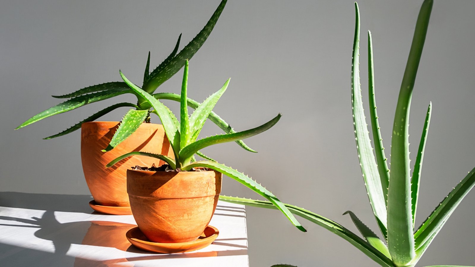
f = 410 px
What is the maximum extent of the aloe rosette @ (193,144)?
0.318 metres or so.

Tell me the width of the potted aloe vera plant @ (186,176) in the real world.
I'd say 0.256 metres.

How far is the green spiky leaf @ (376,123) from where the picture was taken?
Around 0.510 metres.

For a two-finger grasp, how wide is the small terracotta pot @ (173,203)?
Approximately 0.110 metres.

